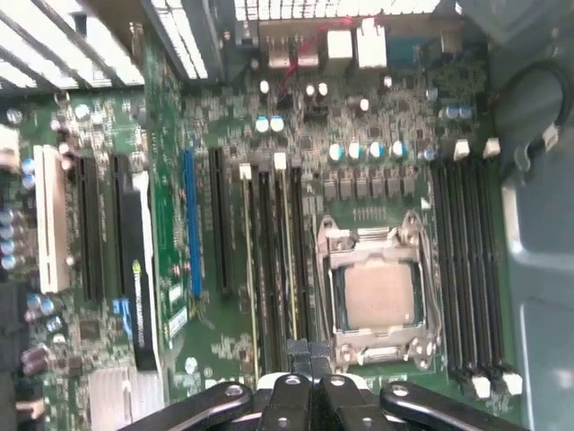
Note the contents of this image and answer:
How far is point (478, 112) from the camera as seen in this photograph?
0.239 metres

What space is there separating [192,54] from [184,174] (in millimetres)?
67

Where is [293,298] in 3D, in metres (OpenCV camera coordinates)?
(0.005, 0.049, 0.226)

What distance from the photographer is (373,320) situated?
0.224 meters

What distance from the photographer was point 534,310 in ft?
0.712

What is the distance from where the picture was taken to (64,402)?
0.218 meters

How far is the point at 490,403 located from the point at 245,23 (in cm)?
28.1

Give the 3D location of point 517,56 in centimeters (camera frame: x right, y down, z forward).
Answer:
(13.7, -9.7, 20.7)

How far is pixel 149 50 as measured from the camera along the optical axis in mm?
164

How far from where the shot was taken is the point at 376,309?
0.224 meters

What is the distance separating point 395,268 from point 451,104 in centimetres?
11.6

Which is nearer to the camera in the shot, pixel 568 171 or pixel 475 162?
pixel 568 171

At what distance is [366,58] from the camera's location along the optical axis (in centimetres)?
20.8

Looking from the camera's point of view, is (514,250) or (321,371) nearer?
(321,371)

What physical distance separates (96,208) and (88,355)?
0.301ft

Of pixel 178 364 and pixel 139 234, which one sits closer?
pixel 139 234

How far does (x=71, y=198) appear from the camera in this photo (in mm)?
222

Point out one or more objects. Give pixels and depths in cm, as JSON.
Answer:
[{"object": "CPU socket", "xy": [377, 294], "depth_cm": 22.4}, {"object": "thin green ram stick", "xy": [292, 261], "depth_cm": 22.7}]
